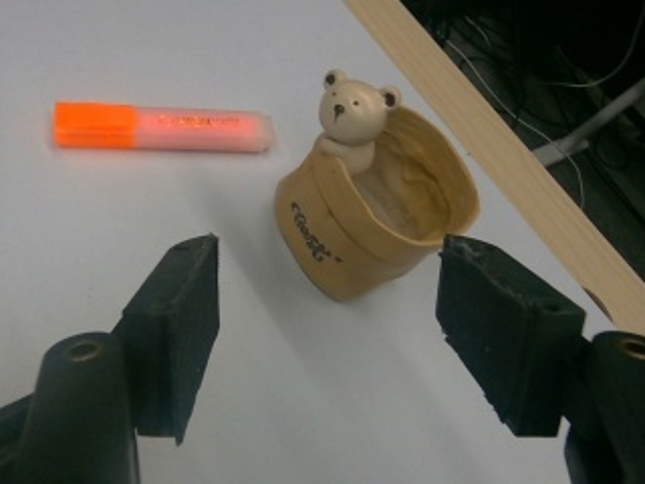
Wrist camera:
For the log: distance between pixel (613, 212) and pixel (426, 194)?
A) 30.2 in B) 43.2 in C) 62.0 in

C

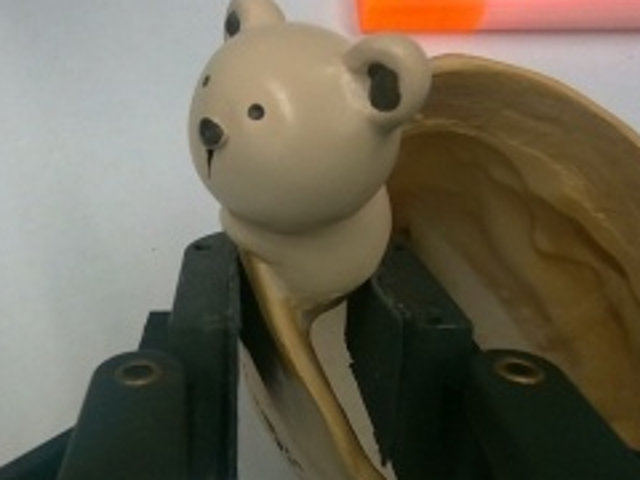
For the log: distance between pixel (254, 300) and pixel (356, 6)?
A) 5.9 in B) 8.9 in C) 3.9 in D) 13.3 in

A

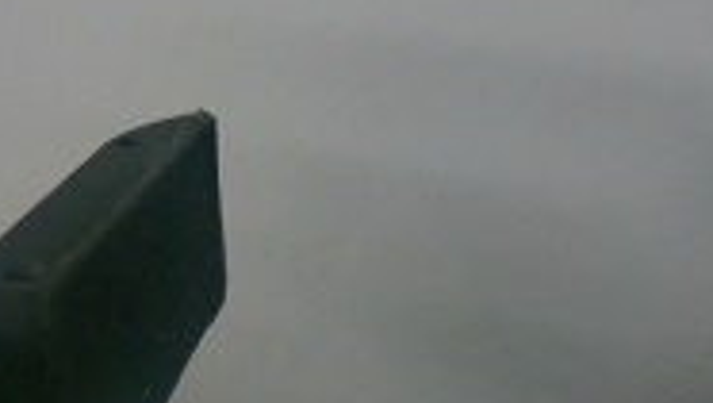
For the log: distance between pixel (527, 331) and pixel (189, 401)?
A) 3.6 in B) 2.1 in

B

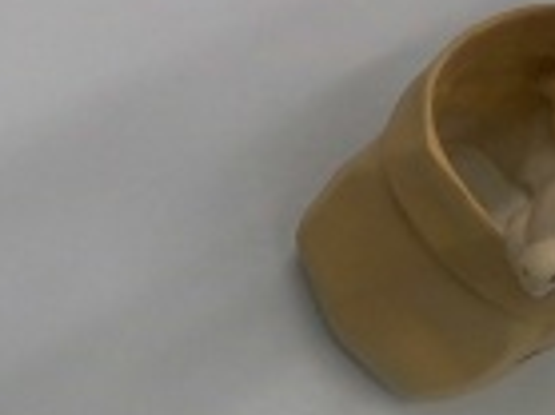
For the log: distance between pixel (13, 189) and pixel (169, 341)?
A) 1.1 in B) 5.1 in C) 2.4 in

C

